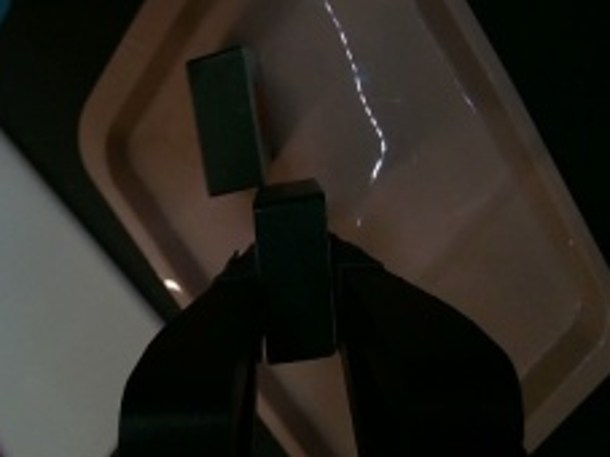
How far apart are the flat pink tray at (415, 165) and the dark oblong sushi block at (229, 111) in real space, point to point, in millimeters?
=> 86 millimeters
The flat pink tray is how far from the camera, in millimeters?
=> 183 millimeters
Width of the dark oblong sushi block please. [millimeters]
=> 20 millimeters
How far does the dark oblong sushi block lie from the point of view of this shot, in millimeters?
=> 145 millimeters
